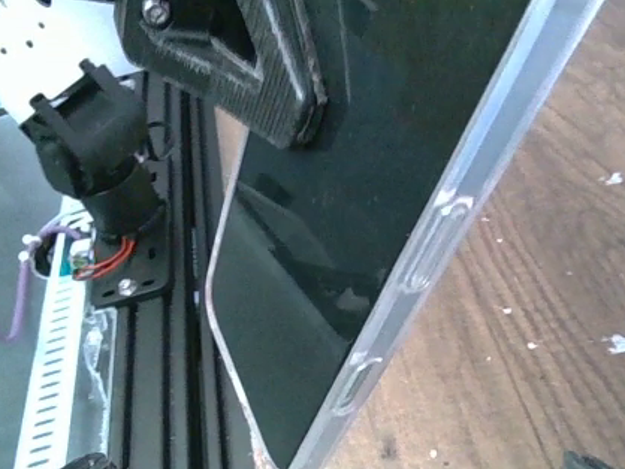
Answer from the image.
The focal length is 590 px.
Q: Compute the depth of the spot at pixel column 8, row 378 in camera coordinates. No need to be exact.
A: about 47cm
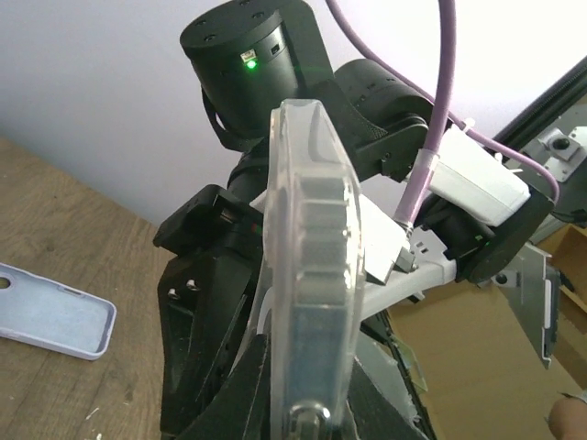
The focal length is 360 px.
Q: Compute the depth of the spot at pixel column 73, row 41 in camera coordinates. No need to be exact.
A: about 52cm
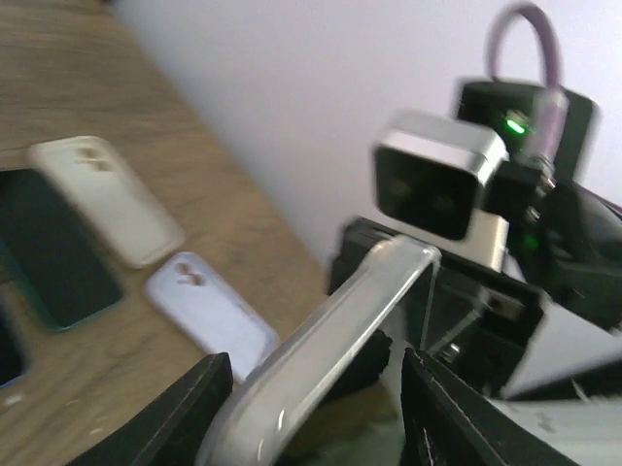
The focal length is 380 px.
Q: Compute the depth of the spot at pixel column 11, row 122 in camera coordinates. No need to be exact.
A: about 36cm
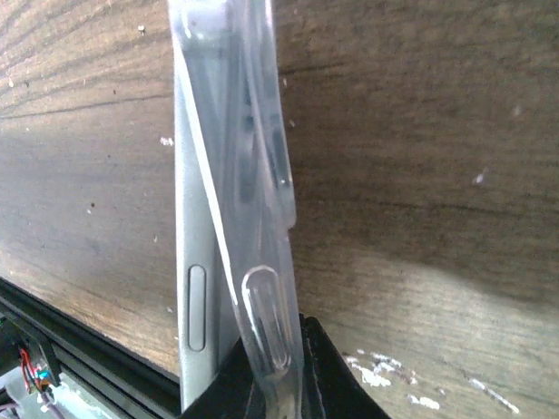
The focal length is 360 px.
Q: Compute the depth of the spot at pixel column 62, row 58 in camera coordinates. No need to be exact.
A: about 19cm
